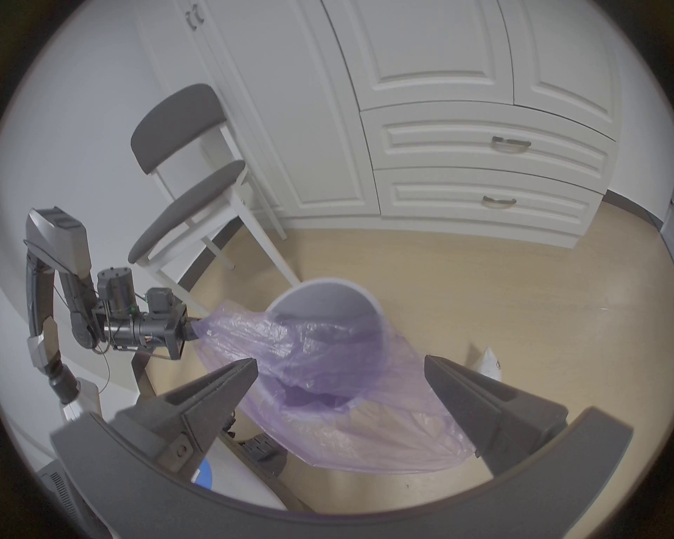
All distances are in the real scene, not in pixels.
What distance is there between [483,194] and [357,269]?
1.571ft

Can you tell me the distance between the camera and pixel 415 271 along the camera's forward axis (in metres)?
0.56

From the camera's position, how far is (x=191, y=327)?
24.1 cm

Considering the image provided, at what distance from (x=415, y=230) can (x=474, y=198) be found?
250mm

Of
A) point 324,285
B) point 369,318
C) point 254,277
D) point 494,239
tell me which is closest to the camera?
point 369,318

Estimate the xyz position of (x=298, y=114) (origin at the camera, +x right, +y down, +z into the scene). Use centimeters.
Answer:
(-11.6, -47.3, 44.2)

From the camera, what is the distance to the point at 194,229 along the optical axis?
364mm

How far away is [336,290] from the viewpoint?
327 mm

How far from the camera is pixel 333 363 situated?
220 millimetres

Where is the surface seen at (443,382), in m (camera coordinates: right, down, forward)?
(0.050, 0.053, 0.070)

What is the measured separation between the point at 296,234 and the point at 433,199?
0.64 m

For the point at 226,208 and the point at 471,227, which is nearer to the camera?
the point at 226,208

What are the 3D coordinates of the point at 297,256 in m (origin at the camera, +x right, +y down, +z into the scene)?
(-0.173, -0.060, 0.784)

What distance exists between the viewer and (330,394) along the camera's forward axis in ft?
0.67

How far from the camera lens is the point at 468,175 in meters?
0.41

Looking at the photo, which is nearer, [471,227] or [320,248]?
[471,227]

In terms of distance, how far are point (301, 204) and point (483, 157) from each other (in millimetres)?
678

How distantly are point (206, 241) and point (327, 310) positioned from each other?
730mm

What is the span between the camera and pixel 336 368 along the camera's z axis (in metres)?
0.22

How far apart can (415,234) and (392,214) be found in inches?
4.77

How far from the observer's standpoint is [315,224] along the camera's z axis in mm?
849

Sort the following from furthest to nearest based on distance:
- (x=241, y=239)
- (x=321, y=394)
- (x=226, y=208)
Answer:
(x=241, y=239) → (x=226, y=208) → (x=321, y=394)

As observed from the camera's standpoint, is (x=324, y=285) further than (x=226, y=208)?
No
